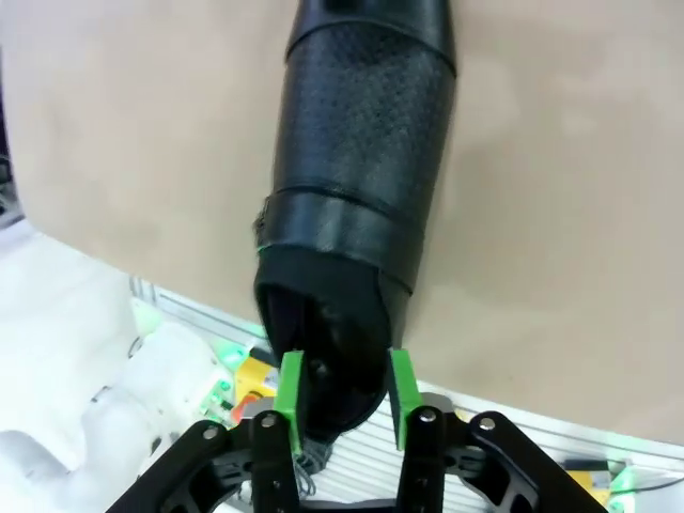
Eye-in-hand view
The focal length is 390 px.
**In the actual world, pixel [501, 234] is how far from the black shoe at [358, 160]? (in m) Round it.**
0.11m

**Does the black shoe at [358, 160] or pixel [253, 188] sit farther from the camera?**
pixel [253, 188]

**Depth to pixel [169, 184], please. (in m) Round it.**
0.28m

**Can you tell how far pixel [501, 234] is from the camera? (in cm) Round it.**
21cm

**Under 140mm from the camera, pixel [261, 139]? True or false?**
false

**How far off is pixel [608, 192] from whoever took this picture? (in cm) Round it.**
17cm

